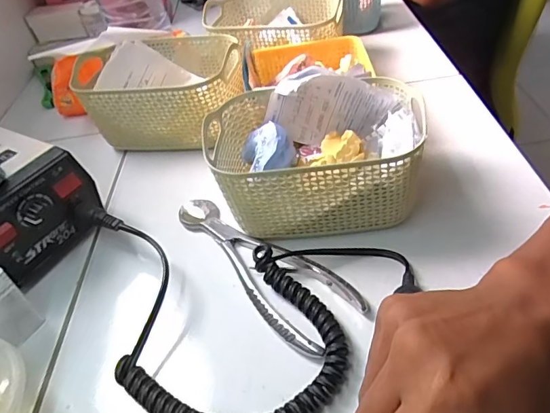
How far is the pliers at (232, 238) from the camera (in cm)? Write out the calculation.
Edges: (178, 210), (324, 356)
Actual size across the line of sight ~ 16.3 cm
Size in the image = sqrt((324 - 178)**2 + (356 - 210)**2) = 206 px
Focal length ~ 450 px
Distance from the camera = focal length * actual size / size in the image = 450 * 16.3 / 206 = 35.6 cm
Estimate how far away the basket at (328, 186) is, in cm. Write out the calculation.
Edges: (202, 148), (423, 148)
Actual size across the line of sight ~ 18.8 cm
Size in the image = 423 - 202 = 221 px
Distance from the camera = focal length * actual size / size in the image = 450 * 18.8 / 221 = 38.3 cm
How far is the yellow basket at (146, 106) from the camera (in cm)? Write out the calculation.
Edges: (70, 88), (242, 77)
Actual size across the line of sight ~ 19.4 cm
Size in the image = sqrt((242 - 70)**2 + (88 - 77)**2) = 172 px
Distance from the camera = focal length * actual size / size in the image = 450 * 19.4 / 172 = 50.8 cm
